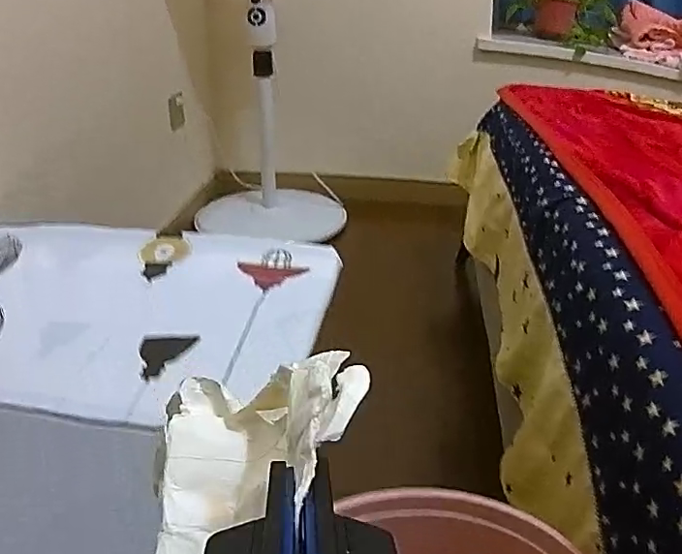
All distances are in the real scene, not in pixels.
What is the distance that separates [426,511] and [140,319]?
0.333 metres

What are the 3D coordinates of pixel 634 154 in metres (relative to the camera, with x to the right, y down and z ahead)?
(0.360, -0.156, 0.661)

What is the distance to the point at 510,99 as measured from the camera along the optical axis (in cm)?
101.6

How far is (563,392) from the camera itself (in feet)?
1.492

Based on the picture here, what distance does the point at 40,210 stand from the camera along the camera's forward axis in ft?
2.846

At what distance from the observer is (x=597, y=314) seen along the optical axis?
423 mm

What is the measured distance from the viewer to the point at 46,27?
0.824m

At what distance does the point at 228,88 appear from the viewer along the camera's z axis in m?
1.626

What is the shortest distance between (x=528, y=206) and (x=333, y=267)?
245 millimetres

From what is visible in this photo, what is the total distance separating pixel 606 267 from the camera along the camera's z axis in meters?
0.444

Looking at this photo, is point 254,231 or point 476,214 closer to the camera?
point 476,214

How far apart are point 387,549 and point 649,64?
68.94 inches

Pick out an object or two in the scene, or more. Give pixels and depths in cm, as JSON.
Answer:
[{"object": "pink bin", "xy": [490, 525], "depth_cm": 37.2}, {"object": "cream wrapper", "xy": [238, 446], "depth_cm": 17.8}]

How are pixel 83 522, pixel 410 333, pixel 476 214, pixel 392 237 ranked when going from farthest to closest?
pixel 392 237 > pixel 410 333 > pixel 476 214 > pixel 83 522

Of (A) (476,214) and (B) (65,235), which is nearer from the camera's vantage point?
(B) (65,235)

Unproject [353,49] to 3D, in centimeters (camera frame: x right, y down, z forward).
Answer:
(4.0, -62.1, 154.6)

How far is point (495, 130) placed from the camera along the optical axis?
1.012 meters

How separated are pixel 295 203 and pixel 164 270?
967 mm
